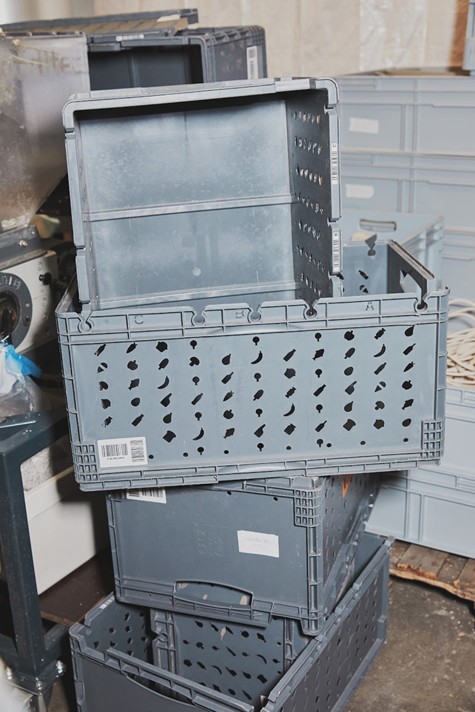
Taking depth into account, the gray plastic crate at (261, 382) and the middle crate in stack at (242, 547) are 1 foot apart.
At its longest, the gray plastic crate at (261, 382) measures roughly 2 feet.
